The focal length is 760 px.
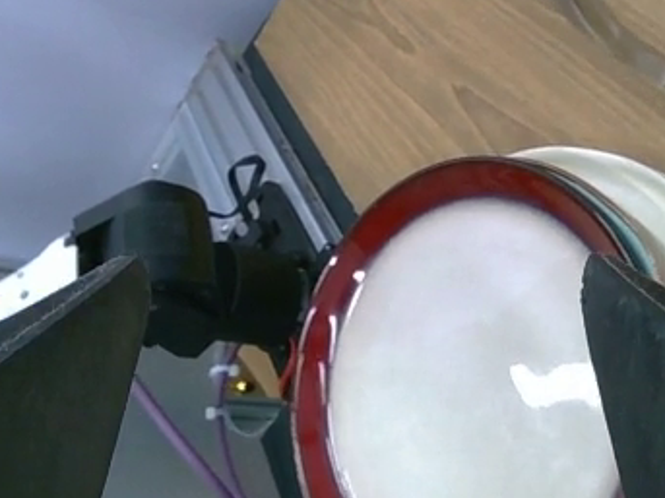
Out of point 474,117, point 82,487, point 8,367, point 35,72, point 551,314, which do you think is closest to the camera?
point 8,367

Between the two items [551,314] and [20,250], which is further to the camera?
[20,250]

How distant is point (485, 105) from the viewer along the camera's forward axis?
42.2cm

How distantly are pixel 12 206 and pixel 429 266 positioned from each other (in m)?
0.508

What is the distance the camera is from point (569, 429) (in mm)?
299

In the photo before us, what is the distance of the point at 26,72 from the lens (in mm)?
655

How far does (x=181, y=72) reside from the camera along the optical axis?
706mm

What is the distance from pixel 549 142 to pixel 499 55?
70 millimetres

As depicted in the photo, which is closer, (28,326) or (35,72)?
(28,326)

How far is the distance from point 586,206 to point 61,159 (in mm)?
559

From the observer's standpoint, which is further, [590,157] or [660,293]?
[590,157]

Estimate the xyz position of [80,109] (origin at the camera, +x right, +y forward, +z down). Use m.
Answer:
(-0.227, 0.696, -0.127)

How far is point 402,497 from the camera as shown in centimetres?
36.0

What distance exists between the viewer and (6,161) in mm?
705

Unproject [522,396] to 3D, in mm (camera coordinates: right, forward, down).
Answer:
(80, 320, 61)

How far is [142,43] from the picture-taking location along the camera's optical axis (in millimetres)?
673

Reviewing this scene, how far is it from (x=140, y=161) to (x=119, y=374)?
0.645m

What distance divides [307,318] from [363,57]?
0.206m

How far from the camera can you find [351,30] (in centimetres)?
54.1

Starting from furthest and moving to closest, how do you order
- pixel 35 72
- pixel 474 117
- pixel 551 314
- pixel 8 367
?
pixel 35 72 → pixel 474 117 → pixel 551 314 → pixel 8 367

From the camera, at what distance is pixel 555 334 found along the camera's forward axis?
1.021 ft

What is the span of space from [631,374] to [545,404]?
0.659ft

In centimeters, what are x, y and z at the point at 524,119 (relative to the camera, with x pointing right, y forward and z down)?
(10.3, 39.7, -6.9)
